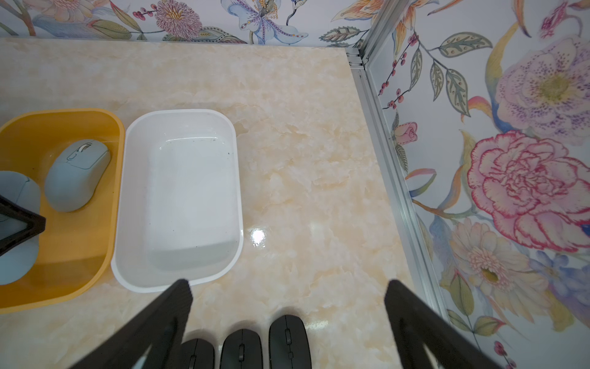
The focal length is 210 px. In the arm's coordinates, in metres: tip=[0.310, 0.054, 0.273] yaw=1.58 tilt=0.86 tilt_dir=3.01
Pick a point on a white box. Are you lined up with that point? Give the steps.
White box: at (184, 209)
Spot straight below the gripper: (264, 275)
Gap right in the image ~ -0.139 m
Gap up in the image ~ 0.095 m
Image right, in the arm's axes = (cos(yaw), sin(yaw)) = (cos(1.58), sin(1.58)) = (-0.009, 1.000)
Image up, in the arm's axes = (-sin(yaw), cos(yaw)) = (-1.000, -0.009)
Move = gap right * image right + gap up * image up = -0.139 * (-0.009, 1.000) + 0.095 * (-1.000, -0.009) = (-0.094, -0.140) m
Target = tip + move = (0.310, 0.054) + (-0.094, -0.140) = (0.216, -0.086) m
Distance to move = sqrt((-0.094)**2 + (-0.140)**2) = 0.169 m
Lined up (within 0.02 m)? 0.169 >= 0.02, so no
